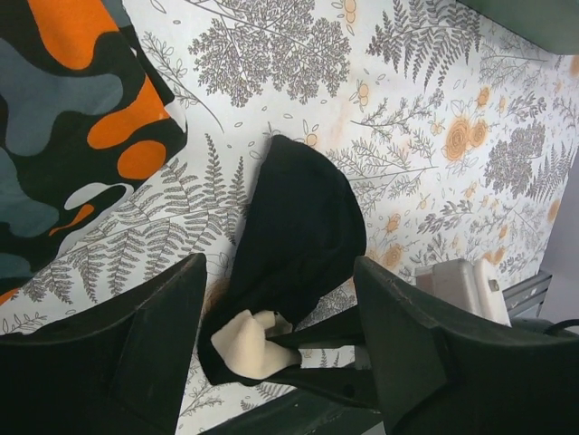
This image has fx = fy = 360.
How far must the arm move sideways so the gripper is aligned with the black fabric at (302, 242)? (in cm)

1.6cm to the right

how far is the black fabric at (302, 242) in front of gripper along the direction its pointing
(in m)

0.074m

